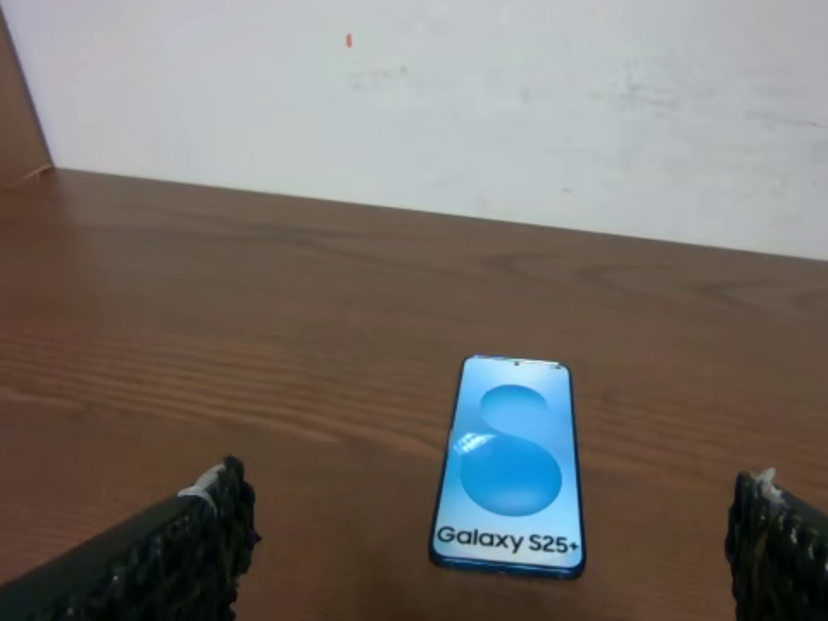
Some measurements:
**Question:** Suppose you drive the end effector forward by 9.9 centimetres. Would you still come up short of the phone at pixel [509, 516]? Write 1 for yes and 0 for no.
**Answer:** 1

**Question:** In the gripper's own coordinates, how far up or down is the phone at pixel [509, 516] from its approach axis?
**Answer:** 14.4 centimetres down

